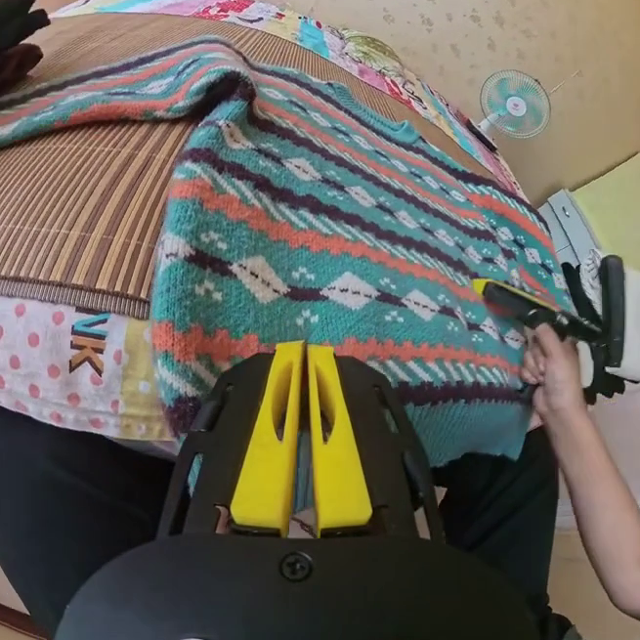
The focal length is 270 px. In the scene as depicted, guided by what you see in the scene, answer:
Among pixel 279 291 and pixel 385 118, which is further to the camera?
pixel 385 118

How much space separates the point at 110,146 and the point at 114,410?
10.53 inches

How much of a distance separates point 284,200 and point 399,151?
0.401 m

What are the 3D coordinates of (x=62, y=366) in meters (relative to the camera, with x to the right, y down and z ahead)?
(-0.177, 0.026, 0.136)

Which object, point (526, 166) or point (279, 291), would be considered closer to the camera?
point (279, 291)

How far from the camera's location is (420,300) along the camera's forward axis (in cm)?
30.2

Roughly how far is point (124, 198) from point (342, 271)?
0.215 metres

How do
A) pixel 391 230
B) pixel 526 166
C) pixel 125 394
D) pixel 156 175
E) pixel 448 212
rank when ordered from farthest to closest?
1. pixel 526 166
2. pixel 448 212
3. pixel 391 230
4. pixel 156 175
5. pixel 125 394

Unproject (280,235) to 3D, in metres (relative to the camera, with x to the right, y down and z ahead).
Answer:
(-0.036, -0.079, 0.252)

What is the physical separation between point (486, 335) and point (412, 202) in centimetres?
24.1

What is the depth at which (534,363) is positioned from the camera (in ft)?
1.149

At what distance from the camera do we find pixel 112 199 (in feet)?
0.624

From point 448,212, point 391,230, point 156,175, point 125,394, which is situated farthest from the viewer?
point 448,212

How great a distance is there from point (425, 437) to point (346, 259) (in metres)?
0.201

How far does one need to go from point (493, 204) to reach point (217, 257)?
2.171ft

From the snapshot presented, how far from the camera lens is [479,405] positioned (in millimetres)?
302

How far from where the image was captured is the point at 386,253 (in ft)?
1.036

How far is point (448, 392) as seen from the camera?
0.278m

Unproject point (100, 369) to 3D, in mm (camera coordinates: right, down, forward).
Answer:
(-149, 30, 148)

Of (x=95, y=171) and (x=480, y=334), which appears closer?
(x=95, y=171)

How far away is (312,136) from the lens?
13.92 inches

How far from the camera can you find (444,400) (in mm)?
272

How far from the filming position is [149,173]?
0.218 m
